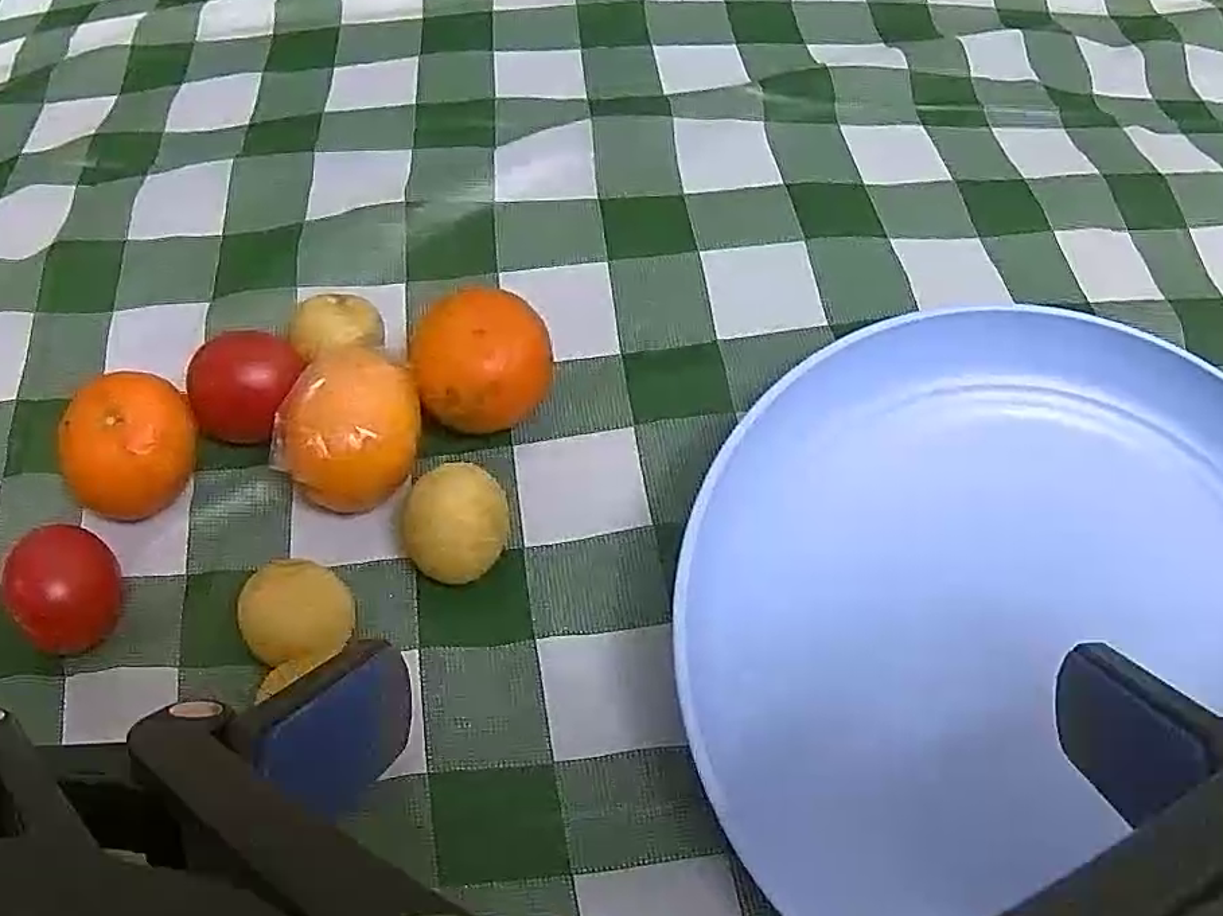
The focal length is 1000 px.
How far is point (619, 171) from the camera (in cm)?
31.6
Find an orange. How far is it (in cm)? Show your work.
Location: (479, 353)
Endpoints: (457, 291), (506, 428)
Size in the image = √((506 - 457)² + (428 - 291)²) = 145 px
Real size ≈ 3.8 cm
Depth = focal length × real size / size in the image = 1000 × 3.8 / 145 = 26.2 cm
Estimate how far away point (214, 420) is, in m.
0.235
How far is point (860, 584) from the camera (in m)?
0.241
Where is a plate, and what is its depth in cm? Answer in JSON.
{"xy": [957, 498], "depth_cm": 25.9}
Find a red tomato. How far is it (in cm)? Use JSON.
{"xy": [61, 583], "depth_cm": 18.7}
